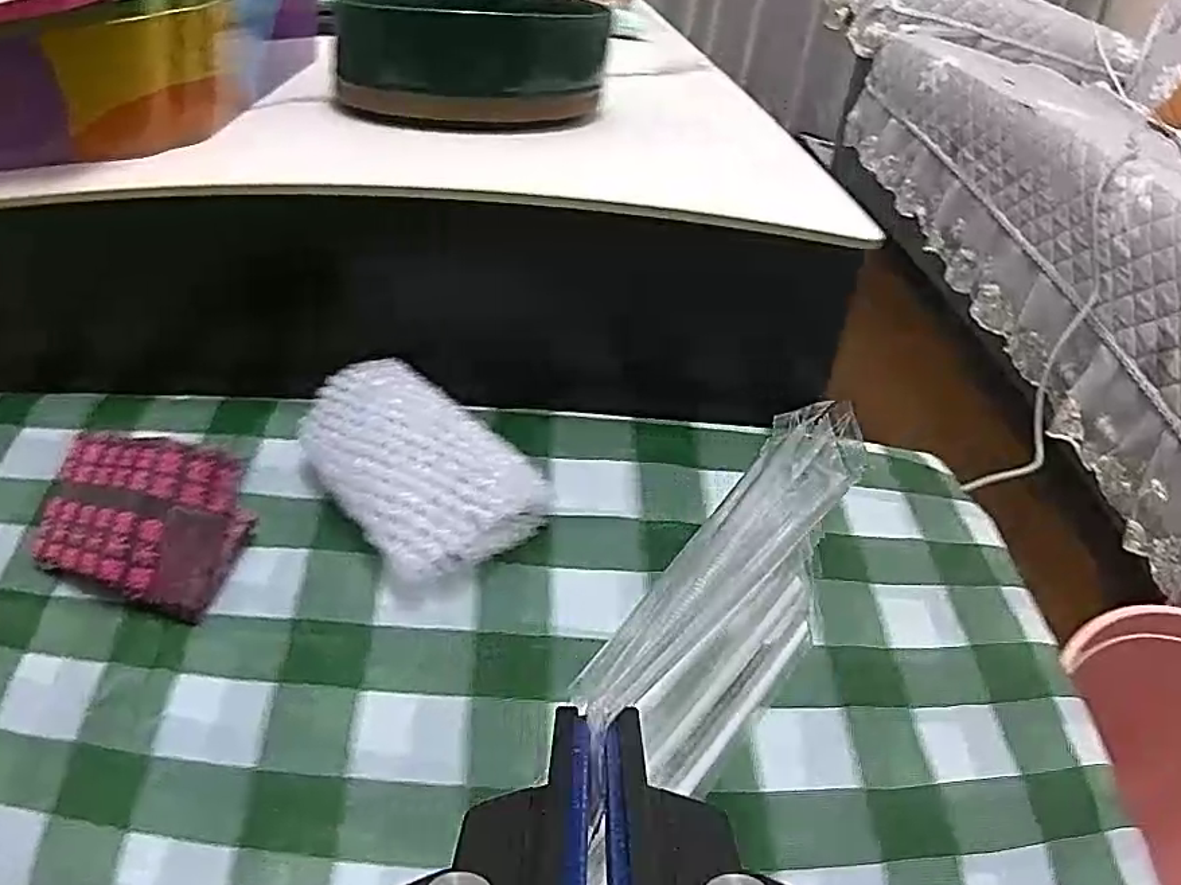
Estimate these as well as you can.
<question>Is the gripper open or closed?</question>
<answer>Nearly or fully closed.</answer>
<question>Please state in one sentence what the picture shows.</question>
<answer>The picture shows a gripper above a checked cloth on which a folded patterned fabric item, a white textured bundle and some clear plastic packaging are lying.</answer>
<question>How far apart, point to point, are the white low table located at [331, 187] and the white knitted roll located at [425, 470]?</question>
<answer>4.6 in.</answer>
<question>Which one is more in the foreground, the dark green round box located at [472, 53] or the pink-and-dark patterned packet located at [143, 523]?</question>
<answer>The pink-and-dark patterned packet.</answer>
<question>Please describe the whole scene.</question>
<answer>In the foreground, a black gripper with blue inner pads is positioned at a surface covered with a green and white checked cloth, where clear plastic packaging, a white textured bundle and a folded pink and dark fabric item rest. Behind it is a white-topped table holding a dark green round container and a multicoloured container. To the right are a piece of furniture with a pale quilted, lace-trimmed cover, a white cable and part of a pink container.</answer>
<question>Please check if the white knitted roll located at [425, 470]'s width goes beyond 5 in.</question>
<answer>No.</answer>
